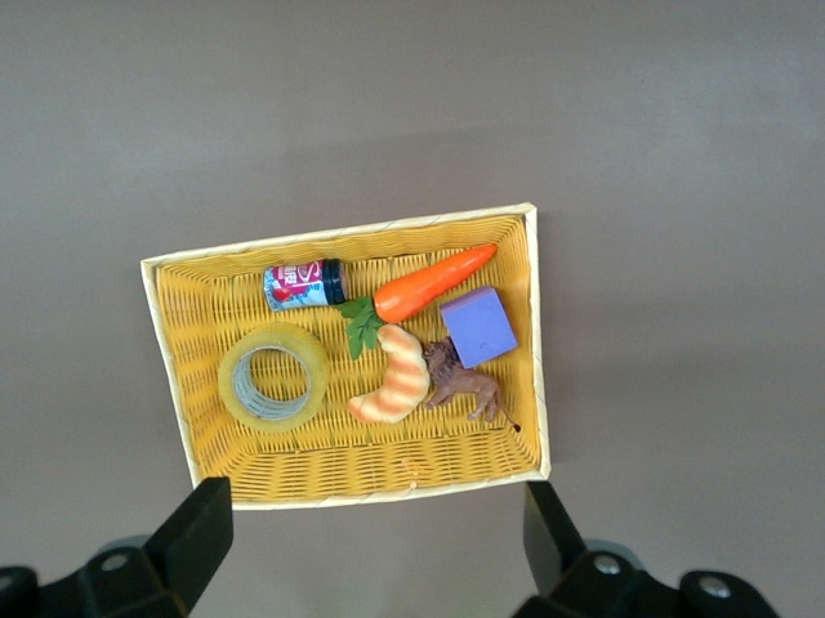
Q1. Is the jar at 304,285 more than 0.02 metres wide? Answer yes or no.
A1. yes

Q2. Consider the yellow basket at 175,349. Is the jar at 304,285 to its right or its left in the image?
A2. right

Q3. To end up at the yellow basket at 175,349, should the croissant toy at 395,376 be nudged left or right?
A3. left

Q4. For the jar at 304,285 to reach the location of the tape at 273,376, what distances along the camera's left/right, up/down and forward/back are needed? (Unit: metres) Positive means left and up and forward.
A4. 0.052, -0.102, 0.071

